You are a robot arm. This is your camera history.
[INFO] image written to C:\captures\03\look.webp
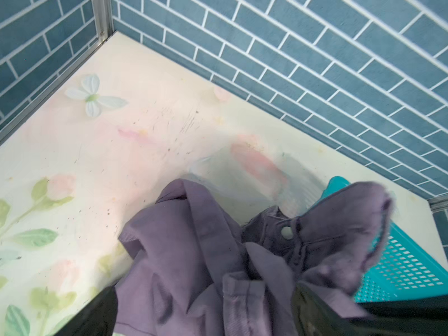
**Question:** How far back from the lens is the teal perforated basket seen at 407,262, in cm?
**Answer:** 42.6

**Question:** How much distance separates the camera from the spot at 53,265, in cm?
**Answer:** 23.6

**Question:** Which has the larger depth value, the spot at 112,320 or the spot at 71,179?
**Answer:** spot at 71,179

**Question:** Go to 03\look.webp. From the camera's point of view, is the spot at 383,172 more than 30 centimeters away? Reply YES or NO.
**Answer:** YES

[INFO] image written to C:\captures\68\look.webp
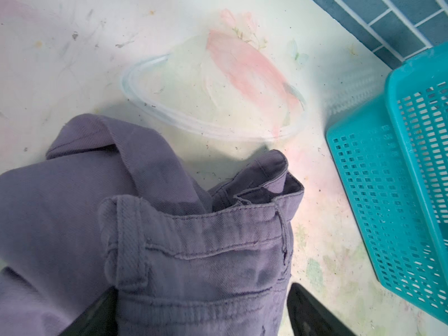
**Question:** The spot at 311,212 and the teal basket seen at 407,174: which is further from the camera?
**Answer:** spot at 311,212

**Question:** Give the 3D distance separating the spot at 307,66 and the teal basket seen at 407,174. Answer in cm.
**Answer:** 20.6

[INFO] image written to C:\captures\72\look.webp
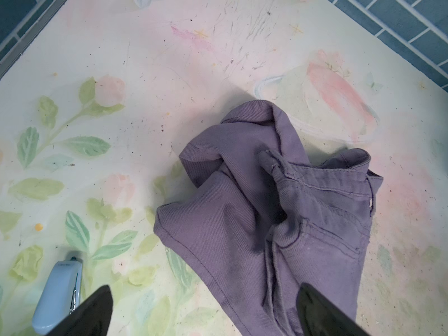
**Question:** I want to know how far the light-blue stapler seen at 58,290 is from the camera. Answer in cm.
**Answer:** 16.0

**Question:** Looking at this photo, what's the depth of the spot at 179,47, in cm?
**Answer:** 30.3

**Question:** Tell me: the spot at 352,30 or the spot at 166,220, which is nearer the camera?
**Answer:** spot at 166,220

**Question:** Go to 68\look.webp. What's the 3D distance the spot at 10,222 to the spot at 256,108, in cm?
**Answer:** 27.5

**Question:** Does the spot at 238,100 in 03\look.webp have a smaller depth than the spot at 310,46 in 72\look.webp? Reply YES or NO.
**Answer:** NO

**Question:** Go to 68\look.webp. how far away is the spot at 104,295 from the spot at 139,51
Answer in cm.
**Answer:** 22.9

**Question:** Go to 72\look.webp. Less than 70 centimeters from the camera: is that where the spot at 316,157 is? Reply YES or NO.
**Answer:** YES

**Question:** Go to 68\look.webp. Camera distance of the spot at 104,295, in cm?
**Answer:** 7.4

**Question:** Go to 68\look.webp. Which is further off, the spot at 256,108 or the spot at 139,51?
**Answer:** spot at 256,108

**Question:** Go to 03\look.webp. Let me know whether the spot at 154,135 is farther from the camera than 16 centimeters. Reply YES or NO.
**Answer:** YES

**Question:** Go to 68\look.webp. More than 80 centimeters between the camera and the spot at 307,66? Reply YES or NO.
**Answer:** NO

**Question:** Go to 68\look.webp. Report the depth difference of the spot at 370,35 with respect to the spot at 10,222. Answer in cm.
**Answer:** 32.7

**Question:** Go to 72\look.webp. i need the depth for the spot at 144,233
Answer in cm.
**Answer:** 22.9

